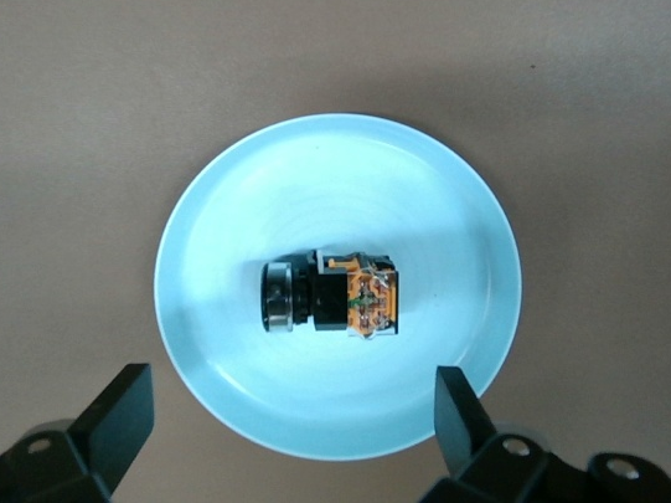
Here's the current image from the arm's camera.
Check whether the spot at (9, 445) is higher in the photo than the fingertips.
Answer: no
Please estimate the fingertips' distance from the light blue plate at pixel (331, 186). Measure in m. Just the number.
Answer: 0.111
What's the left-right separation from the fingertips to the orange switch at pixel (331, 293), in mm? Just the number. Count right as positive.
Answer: 14
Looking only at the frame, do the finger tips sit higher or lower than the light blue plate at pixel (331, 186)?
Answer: lower
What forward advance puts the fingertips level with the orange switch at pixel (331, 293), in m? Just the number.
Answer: 0.067
